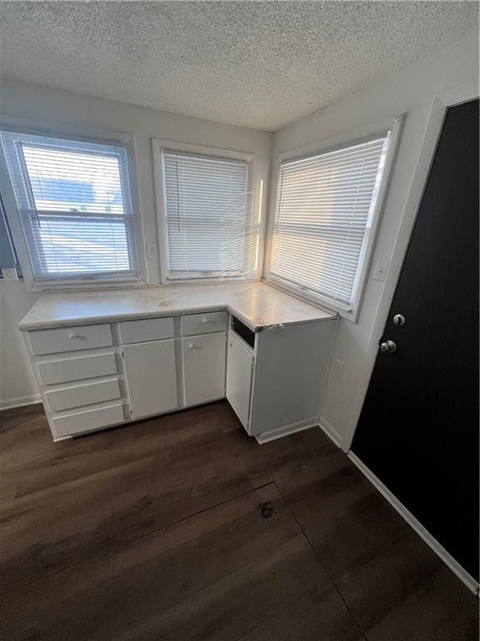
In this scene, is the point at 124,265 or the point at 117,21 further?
the point at 124,265

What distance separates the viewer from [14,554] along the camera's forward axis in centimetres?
122

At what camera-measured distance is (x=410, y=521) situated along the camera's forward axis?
4.70 feet

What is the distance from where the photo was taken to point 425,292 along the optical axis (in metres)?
1.26

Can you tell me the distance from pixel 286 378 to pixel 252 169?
6.01 ft

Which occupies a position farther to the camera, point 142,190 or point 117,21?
point 142,190

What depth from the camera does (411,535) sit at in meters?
1.38

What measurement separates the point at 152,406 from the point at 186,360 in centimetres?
44

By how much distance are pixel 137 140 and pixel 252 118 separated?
2.90 ft

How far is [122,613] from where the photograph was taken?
1061 mm

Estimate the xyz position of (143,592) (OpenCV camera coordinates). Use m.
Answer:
(-0.43, 1.21, 1.12)

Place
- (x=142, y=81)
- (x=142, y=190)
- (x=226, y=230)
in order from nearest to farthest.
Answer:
(x=142, y=81) < (x=142, y=190) < (x=226, y=230)

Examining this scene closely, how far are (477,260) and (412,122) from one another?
75 centimetres

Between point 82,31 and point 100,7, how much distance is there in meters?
0.20

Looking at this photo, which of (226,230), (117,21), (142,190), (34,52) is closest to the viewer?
(117,21)

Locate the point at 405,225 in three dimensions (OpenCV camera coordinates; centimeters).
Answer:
(85, -49, 130)

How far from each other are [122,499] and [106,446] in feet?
1.52

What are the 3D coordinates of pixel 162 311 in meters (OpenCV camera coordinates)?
(-0.54, -0.06, 1.74)

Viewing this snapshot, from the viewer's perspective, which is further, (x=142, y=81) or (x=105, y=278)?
(x=105, y=278)

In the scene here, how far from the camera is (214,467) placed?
5.57ft

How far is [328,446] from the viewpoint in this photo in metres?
1.90

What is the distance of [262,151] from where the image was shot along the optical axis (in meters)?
2.23

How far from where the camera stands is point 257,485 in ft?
5.24
